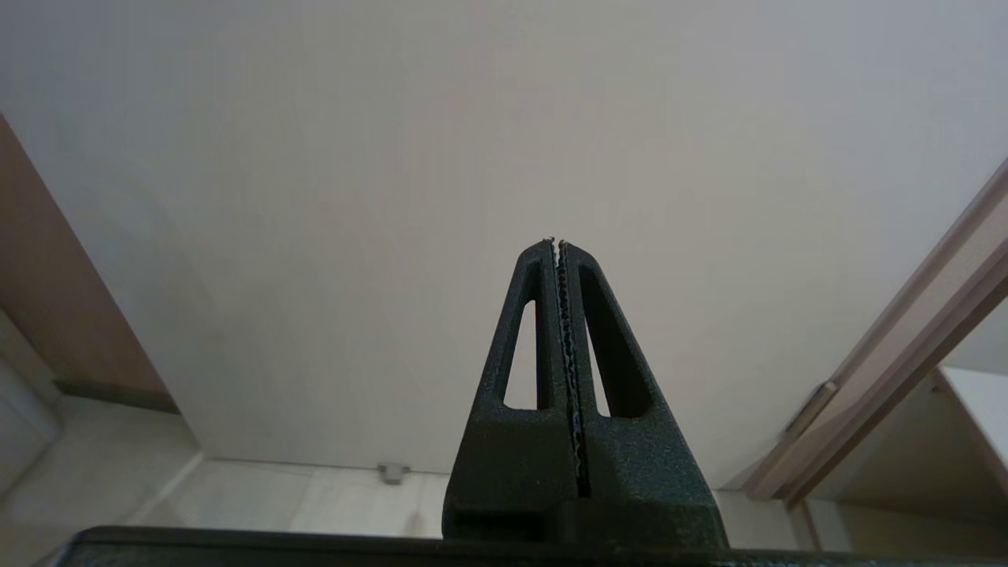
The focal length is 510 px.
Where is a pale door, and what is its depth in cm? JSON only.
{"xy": [504, 158], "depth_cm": 47.7}
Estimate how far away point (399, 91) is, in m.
0.439
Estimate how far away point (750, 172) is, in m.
0.469
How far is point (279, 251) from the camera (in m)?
0.572
